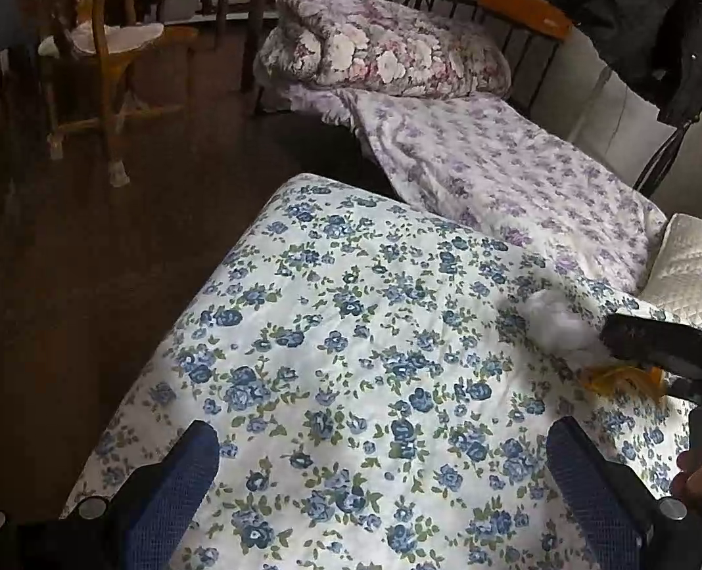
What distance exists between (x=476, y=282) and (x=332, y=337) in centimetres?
13.1

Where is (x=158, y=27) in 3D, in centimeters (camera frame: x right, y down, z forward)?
(-67.4, -88.2, 106.5)

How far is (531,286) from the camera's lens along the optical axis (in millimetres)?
324

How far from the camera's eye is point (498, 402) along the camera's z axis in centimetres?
23.9

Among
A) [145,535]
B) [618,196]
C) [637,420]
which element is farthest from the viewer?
[618,196]

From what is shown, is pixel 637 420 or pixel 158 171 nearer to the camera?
pixel 637 420

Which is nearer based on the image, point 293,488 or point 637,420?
point 293,488

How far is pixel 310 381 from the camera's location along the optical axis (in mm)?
229

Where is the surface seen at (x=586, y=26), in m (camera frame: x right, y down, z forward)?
(0.536, -0.628, 0.693)

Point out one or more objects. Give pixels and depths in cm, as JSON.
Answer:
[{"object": "carton", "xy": [623, 379], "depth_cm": 26.2}, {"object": "quilt", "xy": [357, 362], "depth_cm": 24.4}, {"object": "crumpled white tissue", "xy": [561, 320], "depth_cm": 25.8}, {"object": "rolled flowered duvet", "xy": [383, 50], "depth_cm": 102.4}, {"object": "wooden chair", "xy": [104, 60], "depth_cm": 82.2}]

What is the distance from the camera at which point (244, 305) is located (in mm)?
259

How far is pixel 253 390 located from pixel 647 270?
905 millimetres

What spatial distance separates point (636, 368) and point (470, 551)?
176 millimetres

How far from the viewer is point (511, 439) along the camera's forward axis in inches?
8.72

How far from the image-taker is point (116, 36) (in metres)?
0.979

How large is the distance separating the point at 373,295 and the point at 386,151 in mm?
650

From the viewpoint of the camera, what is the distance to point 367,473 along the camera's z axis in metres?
0.196

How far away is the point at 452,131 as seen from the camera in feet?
3.397
